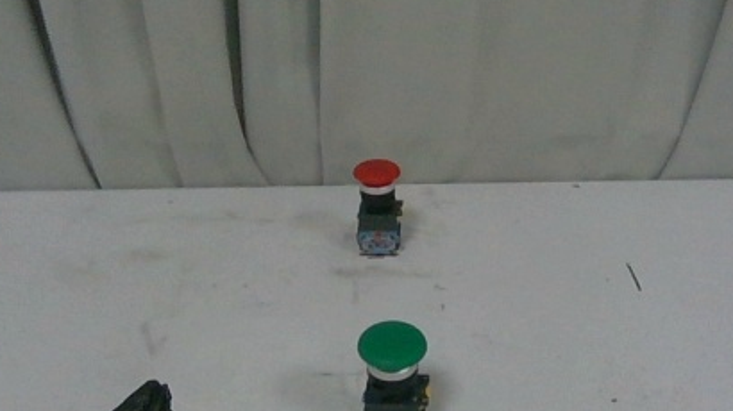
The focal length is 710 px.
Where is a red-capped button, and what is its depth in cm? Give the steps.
Position in the image: (376, 172)
Edges: (353, 173), (399, 173)
Span in the image = 399 - 353 = 46 px
True span ≈ 3.7 cm
Distance = focal length * true span / span in the image = 710 * 3.7 / 46 = 57.1 cm
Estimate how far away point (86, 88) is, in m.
0.637
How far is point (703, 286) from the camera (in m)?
0.552
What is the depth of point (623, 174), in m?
0.694
